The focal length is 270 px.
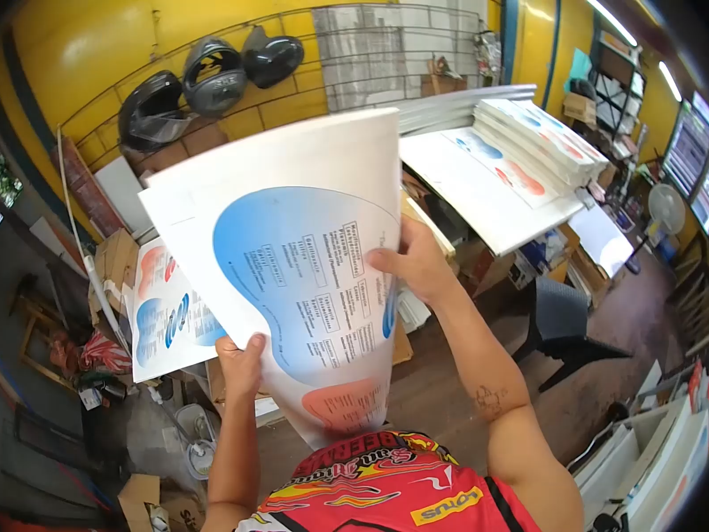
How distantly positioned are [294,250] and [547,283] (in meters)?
1.382

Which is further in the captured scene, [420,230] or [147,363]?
[147,363]

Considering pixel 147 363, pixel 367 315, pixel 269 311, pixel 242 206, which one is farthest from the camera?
pixel 147 363

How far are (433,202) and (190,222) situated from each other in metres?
1.268

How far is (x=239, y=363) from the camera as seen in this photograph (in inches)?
12.66

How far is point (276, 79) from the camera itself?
854 millimetres

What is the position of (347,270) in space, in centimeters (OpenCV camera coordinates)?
(-0.7, 0.4, 27.1)

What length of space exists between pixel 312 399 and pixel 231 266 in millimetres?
279

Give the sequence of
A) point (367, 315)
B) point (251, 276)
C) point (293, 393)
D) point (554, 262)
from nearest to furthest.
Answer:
point (251, 276) < point (367, 315) < point (293, 393) < point (554, 262)

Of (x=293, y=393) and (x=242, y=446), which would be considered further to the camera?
(x=293, y=393)

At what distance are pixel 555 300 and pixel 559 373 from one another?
1.446 ft

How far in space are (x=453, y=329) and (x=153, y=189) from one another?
364 millimetres

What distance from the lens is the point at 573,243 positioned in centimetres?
141.2

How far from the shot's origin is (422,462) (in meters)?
0.250

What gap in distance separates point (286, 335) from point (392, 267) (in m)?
0.153

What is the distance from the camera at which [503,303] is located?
4.148 feet

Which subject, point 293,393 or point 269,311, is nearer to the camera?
point 269,311

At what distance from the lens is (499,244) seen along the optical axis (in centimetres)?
90.4

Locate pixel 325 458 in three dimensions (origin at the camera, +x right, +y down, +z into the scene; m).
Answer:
(-0.038, 0.285, 0.328)

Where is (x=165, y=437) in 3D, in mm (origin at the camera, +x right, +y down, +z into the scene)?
(-1102, 1005, 1065)

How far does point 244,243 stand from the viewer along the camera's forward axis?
0.237 meters

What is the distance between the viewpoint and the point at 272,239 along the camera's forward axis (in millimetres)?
237

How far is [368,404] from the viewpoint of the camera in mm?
475
